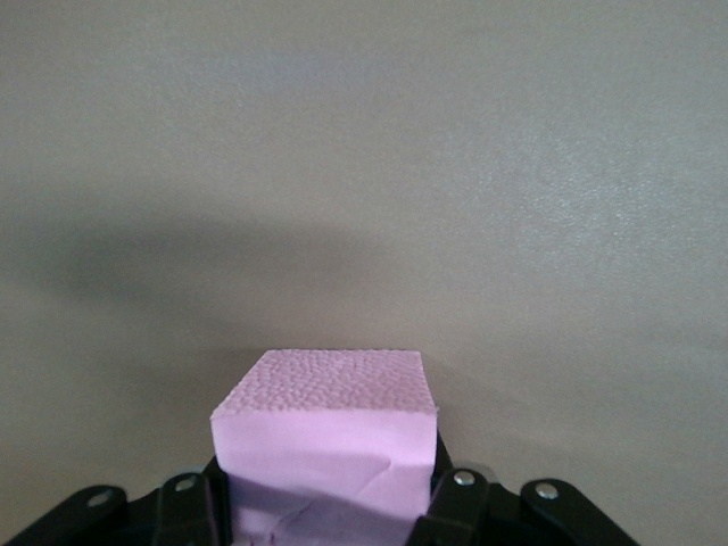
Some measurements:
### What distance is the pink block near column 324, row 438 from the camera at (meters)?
0.112

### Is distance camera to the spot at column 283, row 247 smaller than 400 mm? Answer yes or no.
Yes

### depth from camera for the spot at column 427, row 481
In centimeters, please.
11.3

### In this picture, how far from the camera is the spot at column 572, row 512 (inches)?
3.9

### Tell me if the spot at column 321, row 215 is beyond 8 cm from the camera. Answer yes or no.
Yes

